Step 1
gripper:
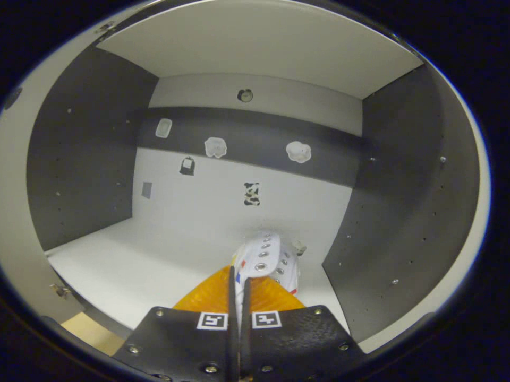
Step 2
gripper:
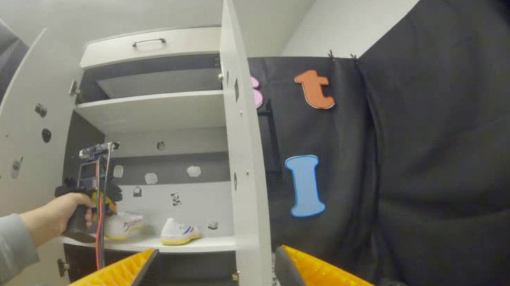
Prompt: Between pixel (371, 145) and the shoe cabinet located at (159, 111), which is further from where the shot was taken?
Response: pixel (371, 145)

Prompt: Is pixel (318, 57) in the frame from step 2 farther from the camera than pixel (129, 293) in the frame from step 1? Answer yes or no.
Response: Yes

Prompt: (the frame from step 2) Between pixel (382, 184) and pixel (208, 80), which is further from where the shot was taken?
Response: pixel (382, 184)

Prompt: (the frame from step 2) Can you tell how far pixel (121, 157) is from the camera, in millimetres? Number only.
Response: 732

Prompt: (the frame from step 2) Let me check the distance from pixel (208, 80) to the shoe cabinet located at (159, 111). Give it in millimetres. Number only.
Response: 239

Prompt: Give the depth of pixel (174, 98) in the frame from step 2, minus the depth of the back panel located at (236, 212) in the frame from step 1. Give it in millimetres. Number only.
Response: 253

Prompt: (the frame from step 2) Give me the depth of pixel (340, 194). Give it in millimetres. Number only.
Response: 1002

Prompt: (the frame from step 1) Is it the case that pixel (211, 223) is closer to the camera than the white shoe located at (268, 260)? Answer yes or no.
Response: No

